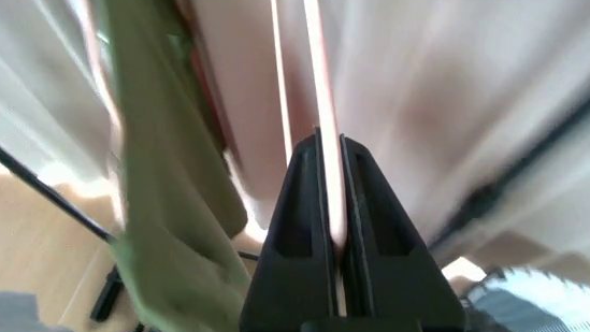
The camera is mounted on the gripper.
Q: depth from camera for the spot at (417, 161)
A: As far as I can tell, the spot at (417, 161) is 72.3cm from the camera.
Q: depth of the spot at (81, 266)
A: In camera coordinates, the spot at (81, 266) has a depth of 105.8cm.
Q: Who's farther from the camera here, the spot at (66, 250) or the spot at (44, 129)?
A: Of the spot at (66, 250) and the spot at (44, 129), the more remote from the camera is the spot at (66, 250).
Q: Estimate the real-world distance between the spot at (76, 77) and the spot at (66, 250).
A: The segment joining the spot at (76, 77) and the spot at (66, 250) has a length of 66.8cm.
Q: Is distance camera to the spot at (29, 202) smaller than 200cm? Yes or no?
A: Yes.
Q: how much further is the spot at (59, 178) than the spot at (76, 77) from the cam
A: Behind the spot at (76, 77), at a greater camera distance, sits the spot at (59, 178), by 47.5cm.
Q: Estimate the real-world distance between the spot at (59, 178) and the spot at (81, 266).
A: The spot at (81, 266) lies at a distance from the spot at (59, 178) of about 28.9cm.
